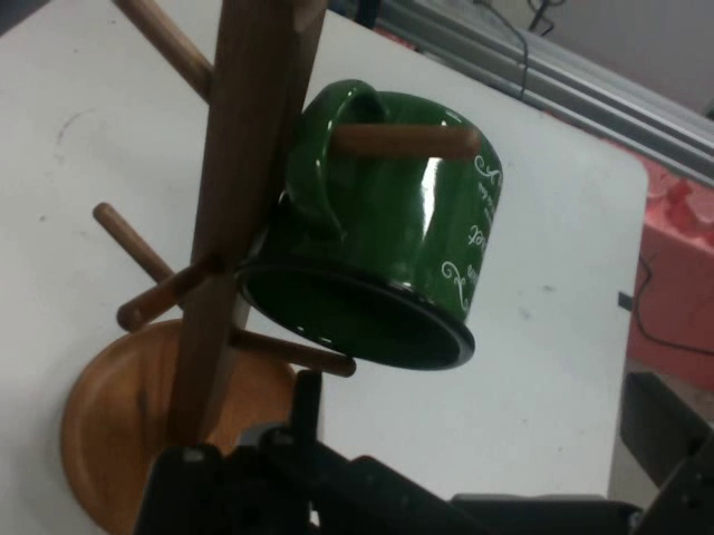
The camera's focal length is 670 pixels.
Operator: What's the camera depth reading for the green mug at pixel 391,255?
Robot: 0.222 m
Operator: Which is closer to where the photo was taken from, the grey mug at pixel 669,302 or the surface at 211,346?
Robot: grey mug not found
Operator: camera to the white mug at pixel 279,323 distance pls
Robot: white mug not visible
